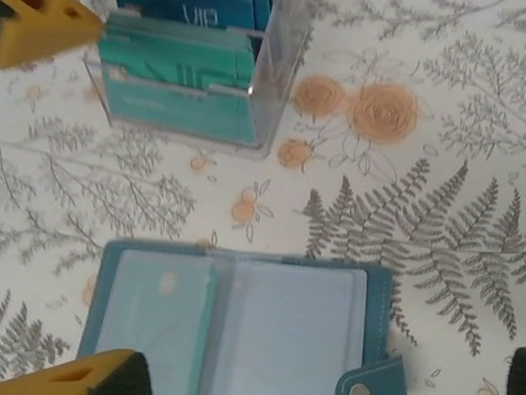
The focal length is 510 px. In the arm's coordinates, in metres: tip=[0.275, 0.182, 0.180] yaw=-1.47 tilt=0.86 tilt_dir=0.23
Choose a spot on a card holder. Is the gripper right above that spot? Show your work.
Card holder: pixel (275, 382)
Going straight down, the gripper lands at: (374, 387)
Gap right in the picture ≈ -0.049 m
Gap up in the picture ≈ 0.003 m
Picture right, in the arm's axes = (cos(yaw), sin(yaw)) = (cos(-1.47), sin(-1.47)) = (0.101, -0.995)
Picture up, in the arm's axes = (-sin(yaw), cos(yaw)) = (0.995, 0.101)
Move = gap right × picture right + gap up × picture up = -0.049 × (0.101, -0.995) + 0.003 × (0.995, 0.101) = (-0.002, 0.049) m
Goal = tip + move = (0.275, 0.182) + (-0.002, 0.049) = (0.273, 0.231) m
Length of the move = √((-0.002)² + 0.049²) = 0.049 m
Lined up (within 0.02 m)? 0.049 ≥ 0.02, so no
